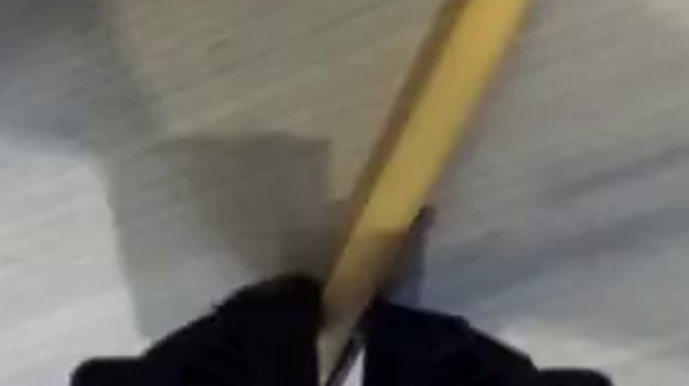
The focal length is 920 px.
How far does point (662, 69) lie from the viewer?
0.595 ft

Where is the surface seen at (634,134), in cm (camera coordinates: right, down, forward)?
(5.9, -1.2, 19.0)

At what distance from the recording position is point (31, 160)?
17.9cm

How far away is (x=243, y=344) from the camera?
17.1 centimetres

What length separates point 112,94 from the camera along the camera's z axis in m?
0.172

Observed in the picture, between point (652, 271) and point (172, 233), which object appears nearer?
point (172, 233)

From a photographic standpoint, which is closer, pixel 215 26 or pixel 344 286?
pixel 215 26

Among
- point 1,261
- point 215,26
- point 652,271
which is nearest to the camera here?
point 215,26

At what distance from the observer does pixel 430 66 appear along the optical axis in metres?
0.173

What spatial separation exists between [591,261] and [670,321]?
0.032m

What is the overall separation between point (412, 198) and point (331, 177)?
1.7cm

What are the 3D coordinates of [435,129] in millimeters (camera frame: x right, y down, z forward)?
(17, -12, 174)

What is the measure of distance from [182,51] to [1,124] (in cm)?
3.8

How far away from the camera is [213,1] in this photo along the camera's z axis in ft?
0.537

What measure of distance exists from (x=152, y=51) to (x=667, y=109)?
0.333ft

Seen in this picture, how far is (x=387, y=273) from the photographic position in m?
0.201

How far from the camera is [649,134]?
19.0cm

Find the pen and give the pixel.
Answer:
(425, 119)
